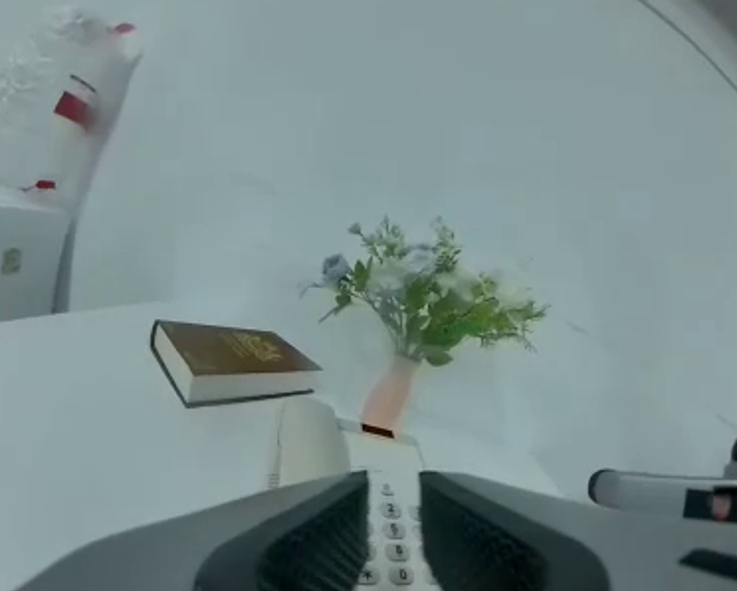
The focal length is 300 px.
Give the depth of pixel column 563, row 346 relative to the camera. Reply in plain English. -> The depth is 21.9 inches.
Depth comparison between pixel column 339, row 187 and pixel column 306, row 387: which is farther? Reply in plain English. -> That would be pixel column 339, row 187.
In this picture, how far from the camera is pixel column 282, row 236? Reply in plain English. -> About 23.4 inches.
Estimate how far from the lens pixel column 159, row 292 is. Reply in plain English. -> Pixel column 159, row 292 sits about 24.6 inches away.
